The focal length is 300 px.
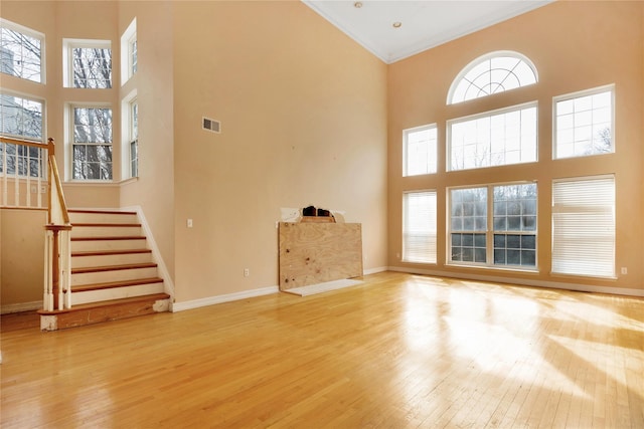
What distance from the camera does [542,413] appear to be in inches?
68.2

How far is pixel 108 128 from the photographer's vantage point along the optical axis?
576 centimetres

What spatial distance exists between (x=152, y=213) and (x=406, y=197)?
545cm

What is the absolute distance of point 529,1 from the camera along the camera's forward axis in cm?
558

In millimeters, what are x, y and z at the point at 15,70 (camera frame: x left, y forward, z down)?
(5209, 5066, -2446)

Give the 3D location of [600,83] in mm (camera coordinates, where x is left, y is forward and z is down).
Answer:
(-4671, 5004, -2196)

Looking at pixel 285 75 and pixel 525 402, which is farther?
pixel 285 75

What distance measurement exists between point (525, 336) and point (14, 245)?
6325 mm

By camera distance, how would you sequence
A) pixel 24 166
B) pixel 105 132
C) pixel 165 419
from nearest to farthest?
1. pixel 165 419
2. pixel 24 166
3. pixel 105 132

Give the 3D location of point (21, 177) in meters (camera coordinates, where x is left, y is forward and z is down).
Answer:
(4.48, 4.45, -0.56)

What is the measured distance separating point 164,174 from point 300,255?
258 centimetres

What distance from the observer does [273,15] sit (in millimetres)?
5074

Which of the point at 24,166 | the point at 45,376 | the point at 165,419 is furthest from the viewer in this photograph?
the point at 24,166

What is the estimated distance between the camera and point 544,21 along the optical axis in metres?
5.52

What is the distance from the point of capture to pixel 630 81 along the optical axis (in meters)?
4.78

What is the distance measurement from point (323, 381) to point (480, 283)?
15.4 feet

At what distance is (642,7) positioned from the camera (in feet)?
15.3

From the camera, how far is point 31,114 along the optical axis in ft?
17.2

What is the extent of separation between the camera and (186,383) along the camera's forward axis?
2.09 metres

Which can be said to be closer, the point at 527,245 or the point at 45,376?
the point at 45,376

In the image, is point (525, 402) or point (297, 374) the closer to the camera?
point (525, 402)

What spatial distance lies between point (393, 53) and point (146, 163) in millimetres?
6214

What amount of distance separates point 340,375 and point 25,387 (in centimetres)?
217
